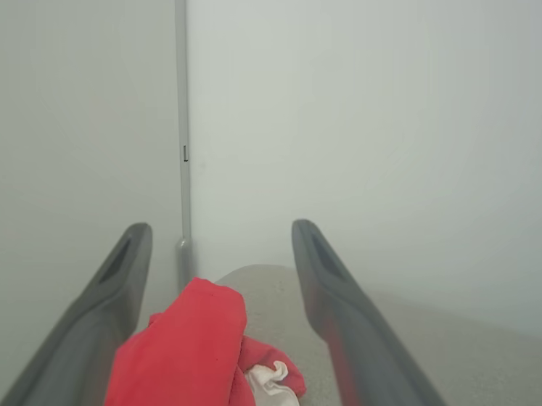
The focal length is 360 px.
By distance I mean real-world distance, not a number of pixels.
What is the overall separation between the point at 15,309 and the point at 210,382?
1.381 feet

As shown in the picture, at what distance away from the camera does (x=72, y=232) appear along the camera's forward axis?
568 mm

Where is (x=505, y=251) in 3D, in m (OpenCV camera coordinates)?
(0.372, 0.078, 0.589)

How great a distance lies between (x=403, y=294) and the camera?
67.8 cm

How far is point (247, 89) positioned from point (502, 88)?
425 millimetres

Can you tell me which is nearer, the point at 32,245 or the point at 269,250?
the point at 32,245

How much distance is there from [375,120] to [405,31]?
0.467ft

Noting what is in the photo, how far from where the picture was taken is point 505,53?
526mm

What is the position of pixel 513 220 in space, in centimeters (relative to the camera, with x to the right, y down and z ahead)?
(37.3, 2.6, 57.3)

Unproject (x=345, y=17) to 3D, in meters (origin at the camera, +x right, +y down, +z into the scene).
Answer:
(0.122, -0.310, 0.601)

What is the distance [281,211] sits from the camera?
746 mm

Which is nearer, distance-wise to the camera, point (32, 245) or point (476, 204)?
point (32, 245)

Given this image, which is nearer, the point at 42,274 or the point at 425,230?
the point at 42,274

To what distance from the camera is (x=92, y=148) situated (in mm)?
574

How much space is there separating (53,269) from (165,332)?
347 mm

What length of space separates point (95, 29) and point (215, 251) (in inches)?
20.82

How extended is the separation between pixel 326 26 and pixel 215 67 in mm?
238

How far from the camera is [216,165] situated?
2.584 feet

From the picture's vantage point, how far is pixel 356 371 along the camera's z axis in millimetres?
64

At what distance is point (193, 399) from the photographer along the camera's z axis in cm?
24.8

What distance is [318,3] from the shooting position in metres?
0.613

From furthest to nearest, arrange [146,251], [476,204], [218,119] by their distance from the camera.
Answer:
[218,119] > [476,204] > [146,251]

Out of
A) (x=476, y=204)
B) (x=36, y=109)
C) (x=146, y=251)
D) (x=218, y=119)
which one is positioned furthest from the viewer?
(x=218, y=119)
